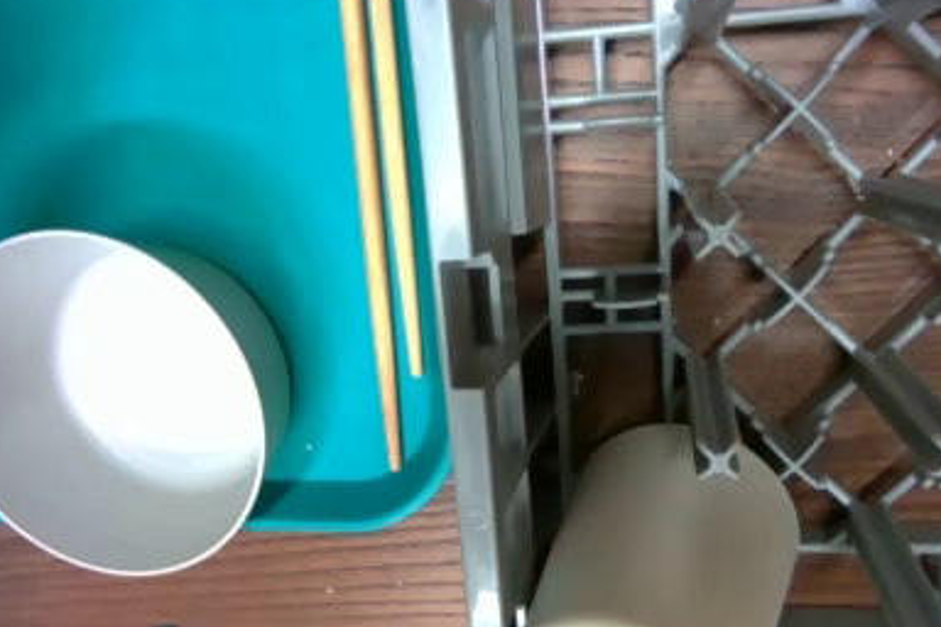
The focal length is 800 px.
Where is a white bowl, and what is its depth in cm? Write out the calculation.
Position in the image: (106, 356)
Opposite edges: (70, 559), (137, 250)
Span in pixels = sqrt((137 - 70)^2 + (559 - 250)^2) = 316 px
True span: about 11.2 cm
Depth = focal length * true span / span in pixels = 800 * 11.2 / 316 = 28.4 cm
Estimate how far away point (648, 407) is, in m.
0.277
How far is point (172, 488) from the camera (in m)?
0.309
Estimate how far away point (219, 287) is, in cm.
26.0
